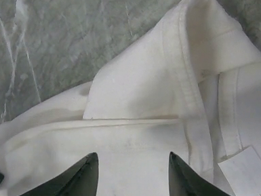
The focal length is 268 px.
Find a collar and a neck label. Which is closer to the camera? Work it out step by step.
Collar: at (190, 88), depth ≈ 14.6 cm
Neck label: at (246, 169), depth ≈ 17.2 cm
Depths: 14.6 < 17.2
Closer: collar
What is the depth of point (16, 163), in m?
0.222
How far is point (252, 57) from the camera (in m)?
0.143
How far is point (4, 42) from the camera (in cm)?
22.9
